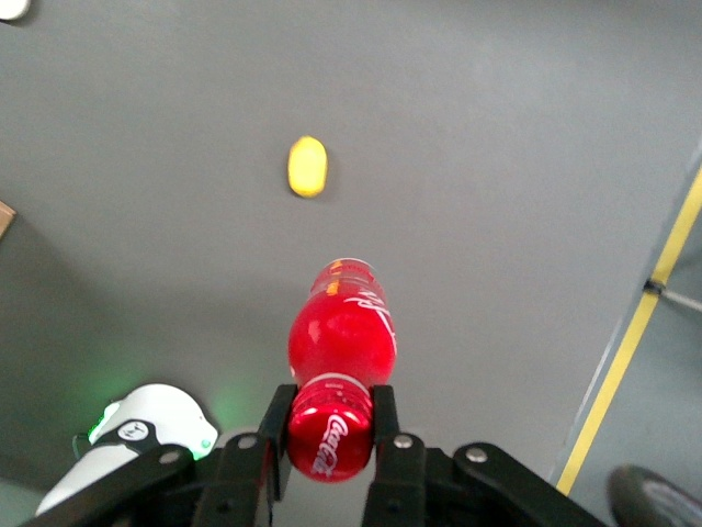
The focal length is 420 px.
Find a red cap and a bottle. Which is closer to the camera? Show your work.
Red cap: pixel (330, 427), depth ≈ 11.9 cm
Bottle: pixel (342, 350), depth ≈ 16.5 cm
Comparison: 11.9 < 16.5
Closer to the camera: red cap
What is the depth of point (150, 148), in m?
0.618
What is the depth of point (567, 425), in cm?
71.9
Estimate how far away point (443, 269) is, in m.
0.658
